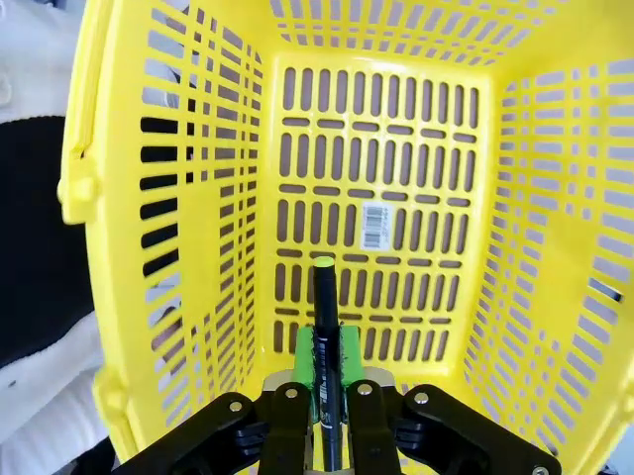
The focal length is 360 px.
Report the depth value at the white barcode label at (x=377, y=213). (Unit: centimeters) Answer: 28.7 cm, roughly.
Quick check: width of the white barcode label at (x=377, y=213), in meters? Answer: The white barcode label at (x=377, y=213): about 0.025 m.
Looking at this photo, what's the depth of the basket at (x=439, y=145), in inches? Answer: Depth: 10.8 in.
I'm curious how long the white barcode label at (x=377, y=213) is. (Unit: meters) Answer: I'd guess 0.039 m.
